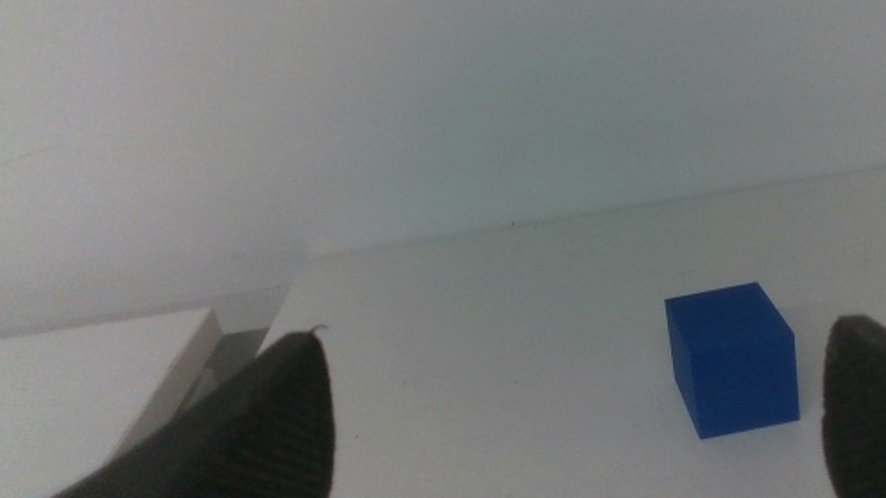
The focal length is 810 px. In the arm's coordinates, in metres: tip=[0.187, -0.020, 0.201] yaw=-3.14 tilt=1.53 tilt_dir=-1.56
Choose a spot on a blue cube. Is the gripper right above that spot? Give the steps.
Blue cube: at (734, 360)
Spot straight below the gripper: below the image
Offset right in the image ≈ 0.060 m
Offset up in the image ≈ 0.212 m
Image right, in the arm's axes = (cos(yaw), sin(yaw)) = (cos(-3.14), sin(-3.14)) = (-1.000, -0.002)
Image up, in the arm's axes = (-sin(yaw), cos(yaw)) = (0.002, -1.000)
Move = offset right × image right + offset up × image up = 0.060 × (-1.000, -0.002) + 0.212 × (0.002, -1.000) = (-0.060, -0.212) m
Target = tip + move = (0.187, -0.020) + (-0.060, -0.212) = (0.127, -0.232) m
Distance to move = √((-0.060)² + (-0.212)²) = 0.220 m
Lined up (within 0.02 m)? 0.220 ≥ 0.02, so no
